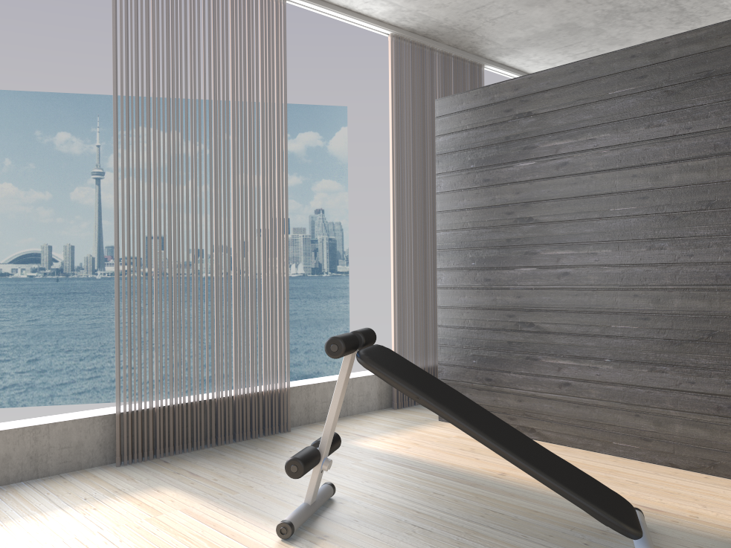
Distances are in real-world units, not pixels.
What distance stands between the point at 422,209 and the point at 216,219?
179 centimetres

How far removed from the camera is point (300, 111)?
1321 inches

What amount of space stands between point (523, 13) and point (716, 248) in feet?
7.46

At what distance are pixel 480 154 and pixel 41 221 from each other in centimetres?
3110

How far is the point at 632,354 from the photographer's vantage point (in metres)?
3.42

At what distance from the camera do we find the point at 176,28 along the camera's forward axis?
143 inches

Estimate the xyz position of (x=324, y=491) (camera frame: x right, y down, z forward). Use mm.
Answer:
(-173, 920, 2783)

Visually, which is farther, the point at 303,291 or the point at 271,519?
the point at 303,291

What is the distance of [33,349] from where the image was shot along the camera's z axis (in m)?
30.7

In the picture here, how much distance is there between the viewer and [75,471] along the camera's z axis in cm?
332

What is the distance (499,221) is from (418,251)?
104 cm

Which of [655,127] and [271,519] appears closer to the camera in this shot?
[271,519]

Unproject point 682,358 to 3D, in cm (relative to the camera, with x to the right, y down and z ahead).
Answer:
(155, 41, 324)

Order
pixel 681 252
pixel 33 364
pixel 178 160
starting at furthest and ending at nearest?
pixel 33 364, pixel 178 160, pixel 681 252

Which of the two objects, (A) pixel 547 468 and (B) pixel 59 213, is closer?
(A) pixel 547 468

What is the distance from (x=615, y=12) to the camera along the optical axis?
14.9 ft

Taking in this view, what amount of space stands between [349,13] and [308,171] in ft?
96.8

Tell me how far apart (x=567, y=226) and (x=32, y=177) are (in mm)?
32064

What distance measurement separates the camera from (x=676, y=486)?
2.98 meters

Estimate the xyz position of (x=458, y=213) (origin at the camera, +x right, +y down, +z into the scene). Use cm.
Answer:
(60, -39, 426)

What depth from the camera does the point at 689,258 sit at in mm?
3209

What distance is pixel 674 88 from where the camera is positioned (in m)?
3.26

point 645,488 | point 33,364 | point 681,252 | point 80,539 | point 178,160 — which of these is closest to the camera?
point 80,539
